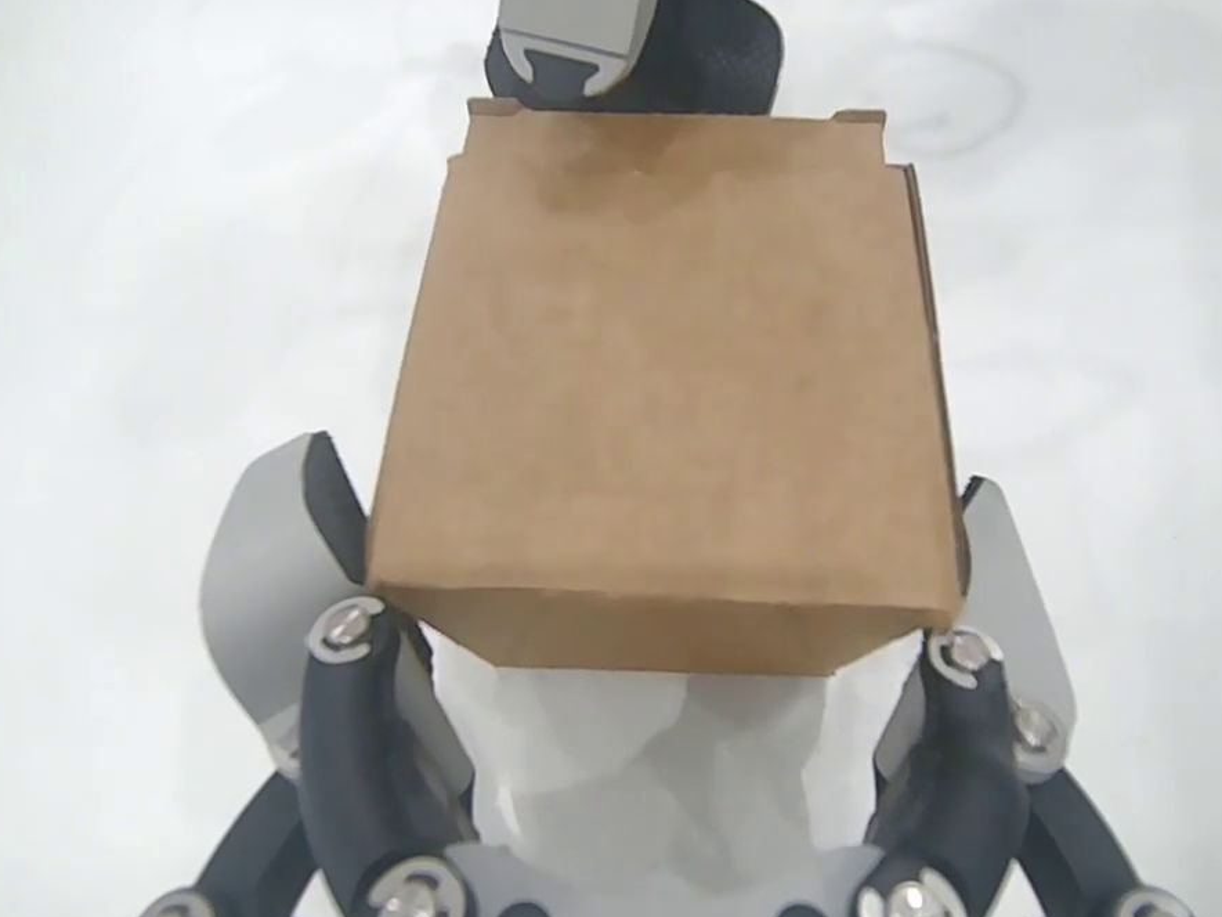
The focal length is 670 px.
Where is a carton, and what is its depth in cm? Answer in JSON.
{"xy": [671, 378], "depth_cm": 9.5}
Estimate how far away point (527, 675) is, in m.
0.159
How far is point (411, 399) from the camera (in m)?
0.095
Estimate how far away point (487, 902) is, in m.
0.060
